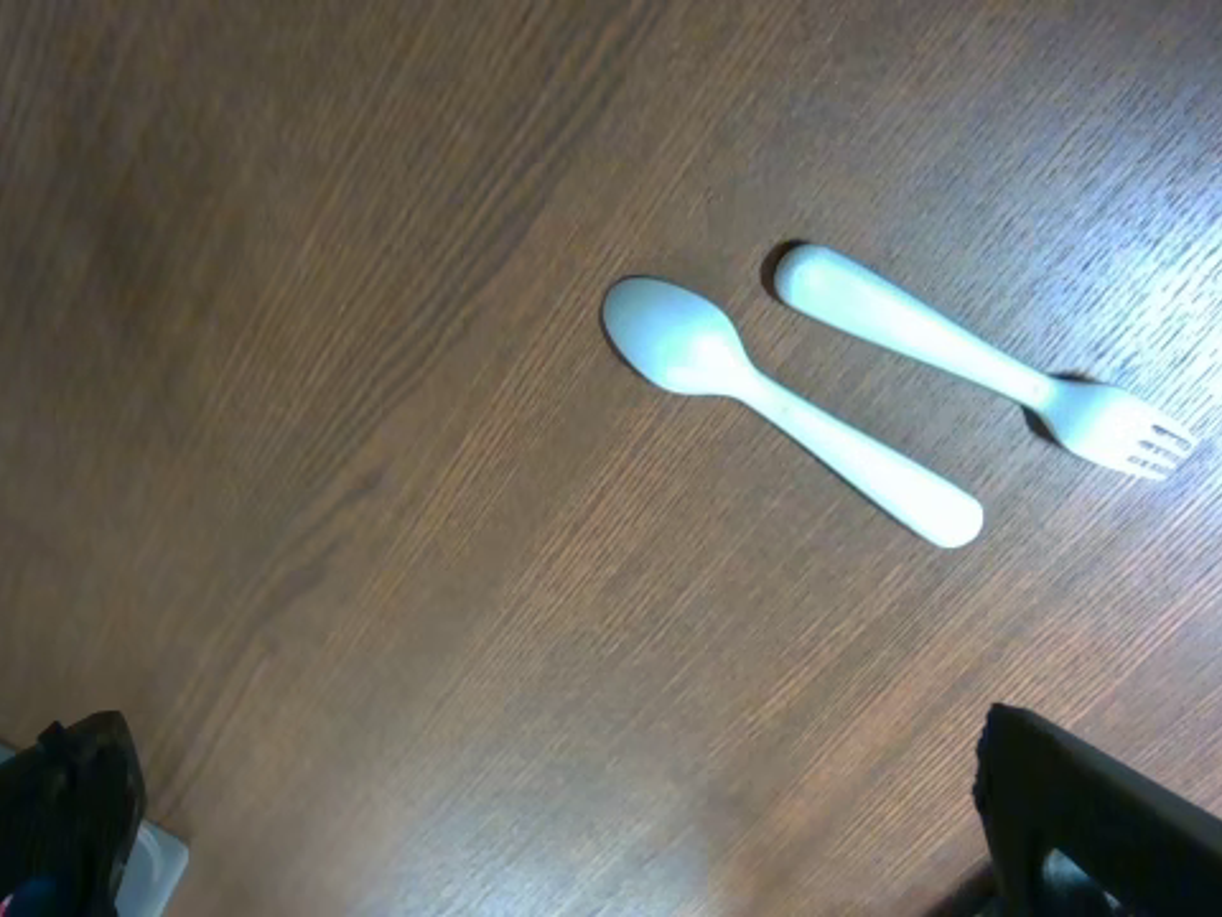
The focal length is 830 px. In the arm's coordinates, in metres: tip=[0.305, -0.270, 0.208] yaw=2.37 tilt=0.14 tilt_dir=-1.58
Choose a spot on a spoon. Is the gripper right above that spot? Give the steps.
Spoon: at (673, 332)
Spot straight below the gripper: (599, 360)
Offset right in the picture ~ 0.026 m
Offset up in the picture ~ 0.012 m
Picture right, in the arm's axes = (cos(yaw), sin(yaw)) = (cos(2.37), sin(2.37)) = (-0.717, 0.697)
Picture up, in the arm's axes = (-sin(yaw), cos(yaw)) = (-0.697, -0.717)
Move = offset right * picture right + offset up * picture up = 0.026 * (-0.717, 0.697) + 0.012 * (-0.697, -0.717) = (-0.027, 0.010) m
Goal = tip + move = (0.305, -0.270) + (-0.027, 0.010) = (0.278, -0.260) m
Length of the move = sqrt((-0.027)**2 + 0.010**2) = 0.029 m
Lined up (within 0.02 m)? 0.029 >= 0.02, so no
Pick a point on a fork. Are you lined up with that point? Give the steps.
Fork: at (1101, 421)
Spot straight below the gripper: (599, 360)
Offset right in the picture ~ 0.170 m
Offset up in the picture ~ -0.014 m
Picture right, in the arm's axes = (cos(yaw), sin(yaw)) = (cos(2.37), sin(2.37)) = (-0.717, 0.697)
Picture up, in the arm's axes = (-sin(yaw), cos(yaw)) = (-0.697, -0.717)
Move = offset right * picture right + offset up * picture up = 0.170 * (-0.717, 0.697) + (-0.014) * (-0.697, -0.717) = (-0.112, 0.129) m
Goal = tip + move = (0.305, -0.270) + (-0.112, 0.129) = (0.193, -0.141) m
Length of the move = sqrt((-0.112)**2 + 0.129**2) = 0.171 m
Lined up (within 0.02 m)? 0.171 >= 0.02, so no
